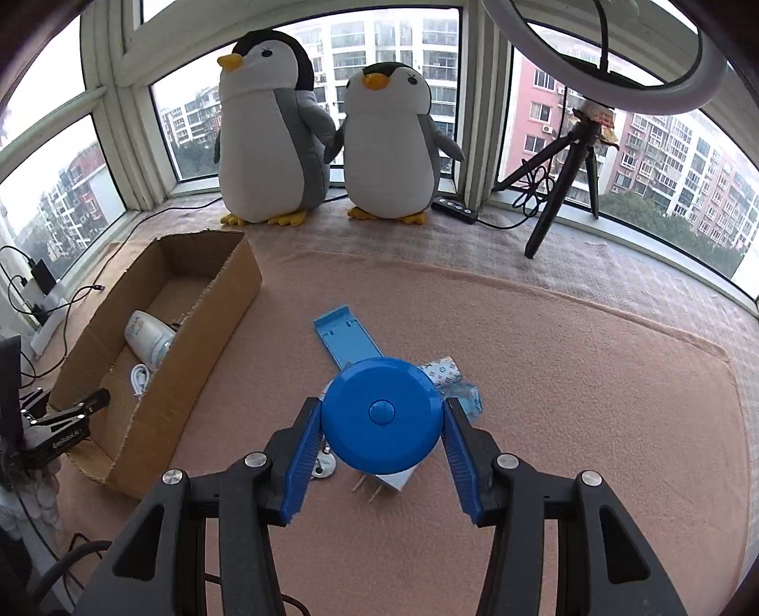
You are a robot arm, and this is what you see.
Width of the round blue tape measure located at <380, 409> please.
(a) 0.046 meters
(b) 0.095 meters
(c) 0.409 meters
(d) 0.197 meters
a
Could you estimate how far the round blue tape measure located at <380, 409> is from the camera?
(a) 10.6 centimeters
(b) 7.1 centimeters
a
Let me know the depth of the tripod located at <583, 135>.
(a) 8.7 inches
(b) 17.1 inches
a
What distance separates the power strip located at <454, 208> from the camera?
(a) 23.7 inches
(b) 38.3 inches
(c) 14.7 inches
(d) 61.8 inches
c
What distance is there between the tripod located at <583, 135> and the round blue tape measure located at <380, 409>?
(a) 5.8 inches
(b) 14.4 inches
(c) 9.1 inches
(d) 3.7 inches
b
